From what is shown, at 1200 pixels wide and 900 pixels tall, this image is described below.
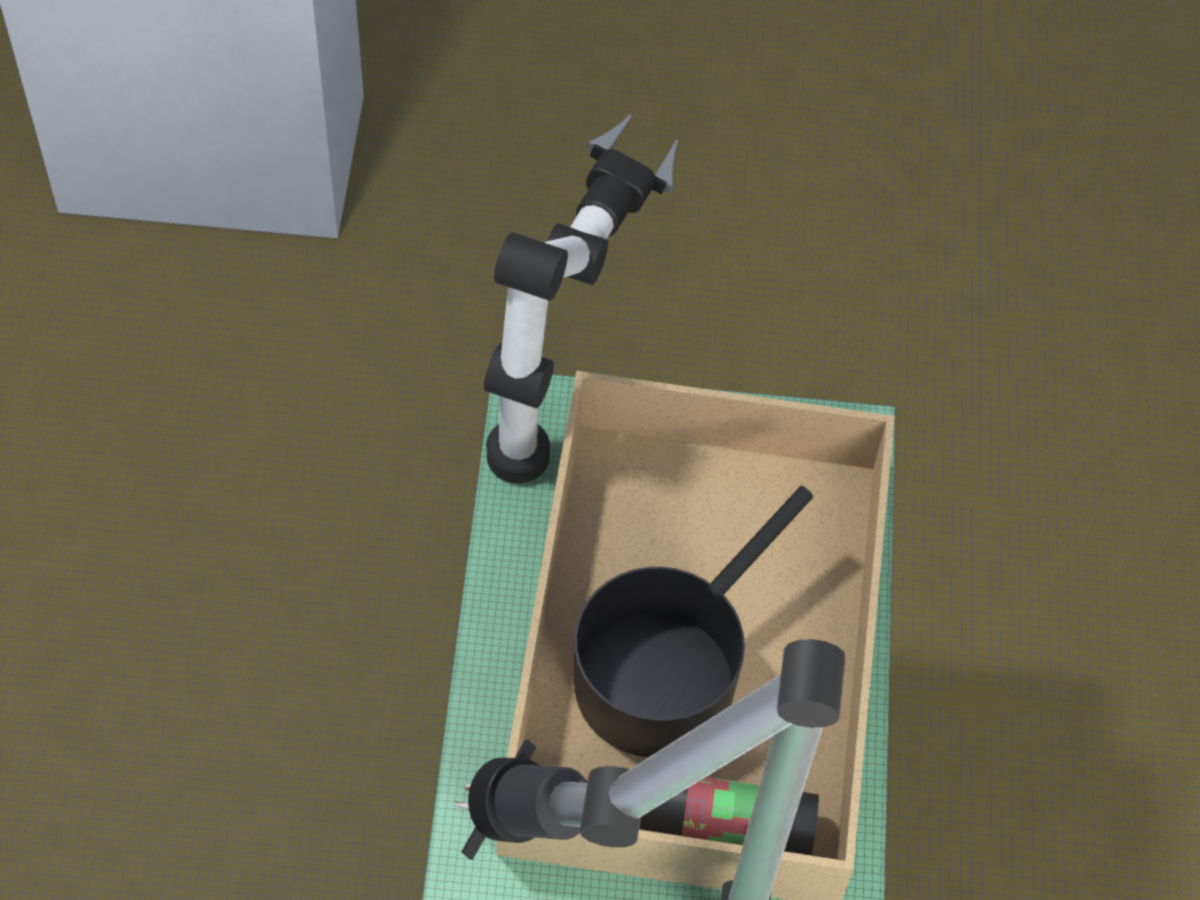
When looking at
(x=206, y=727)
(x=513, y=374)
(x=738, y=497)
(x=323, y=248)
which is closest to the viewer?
(x=513, y=374)

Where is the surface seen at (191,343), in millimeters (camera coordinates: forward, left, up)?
(3896, 705, 184)

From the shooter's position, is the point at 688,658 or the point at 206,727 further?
the point at 206,727

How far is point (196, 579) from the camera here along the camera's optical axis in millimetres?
3662

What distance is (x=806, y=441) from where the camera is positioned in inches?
113.05

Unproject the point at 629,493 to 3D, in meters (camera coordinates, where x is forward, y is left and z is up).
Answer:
(2.872, -0.038, -0.055)

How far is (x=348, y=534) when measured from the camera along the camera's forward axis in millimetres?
3715

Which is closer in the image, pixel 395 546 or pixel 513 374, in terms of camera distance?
pixel 513 374

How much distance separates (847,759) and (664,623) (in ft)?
0.929

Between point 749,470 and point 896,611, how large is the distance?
0.868 metres

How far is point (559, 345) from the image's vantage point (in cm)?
392.2

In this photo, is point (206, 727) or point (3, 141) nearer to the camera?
point (206, 727)

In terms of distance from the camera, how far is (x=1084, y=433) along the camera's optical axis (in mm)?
3869

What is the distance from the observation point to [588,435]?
2.915 metres

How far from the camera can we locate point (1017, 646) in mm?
3654

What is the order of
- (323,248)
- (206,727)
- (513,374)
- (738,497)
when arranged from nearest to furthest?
(513,374) → (738,497) → (206,727) → (323,248)

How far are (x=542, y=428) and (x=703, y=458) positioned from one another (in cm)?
21.1

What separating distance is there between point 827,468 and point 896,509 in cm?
90.2

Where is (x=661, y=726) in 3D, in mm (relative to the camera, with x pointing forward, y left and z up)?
(2603, -71, -319)

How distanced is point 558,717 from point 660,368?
129.1cm

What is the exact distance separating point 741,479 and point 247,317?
133.5 centimetres

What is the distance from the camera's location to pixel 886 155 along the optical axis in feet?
13.664

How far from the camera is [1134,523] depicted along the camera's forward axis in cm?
378.1
